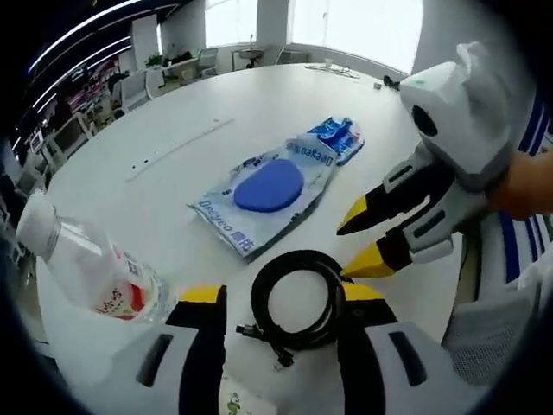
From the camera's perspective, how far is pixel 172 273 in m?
0.175

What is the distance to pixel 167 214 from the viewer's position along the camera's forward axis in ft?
0.737

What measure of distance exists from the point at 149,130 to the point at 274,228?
0.470 meters

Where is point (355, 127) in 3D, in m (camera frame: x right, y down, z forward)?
(0.168, -0.176, 0.360)

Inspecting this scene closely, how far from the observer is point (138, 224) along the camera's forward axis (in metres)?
0.211

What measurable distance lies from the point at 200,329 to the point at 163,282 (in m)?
0.137

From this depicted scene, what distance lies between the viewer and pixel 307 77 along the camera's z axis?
763 mm

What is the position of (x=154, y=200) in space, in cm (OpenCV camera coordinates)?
(-20.3, -0.8, 24.0)

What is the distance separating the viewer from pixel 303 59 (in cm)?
177.6

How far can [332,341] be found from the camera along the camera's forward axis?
138 millimetres

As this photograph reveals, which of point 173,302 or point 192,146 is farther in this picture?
point 192,146

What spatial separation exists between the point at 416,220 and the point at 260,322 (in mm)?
156

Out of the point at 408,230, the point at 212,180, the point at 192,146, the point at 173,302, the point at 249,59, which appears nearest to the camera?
the point at 408,230

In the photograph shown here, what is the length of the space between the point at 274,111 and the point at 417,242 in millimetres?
455

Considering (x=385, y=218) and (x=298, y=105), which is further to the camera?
(x=298, y=105)

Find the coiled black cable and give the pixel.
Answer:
[296,296]

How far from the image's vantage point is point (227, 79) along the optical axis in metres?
0.698

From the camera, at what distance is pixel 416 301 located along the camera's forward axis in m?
0.160
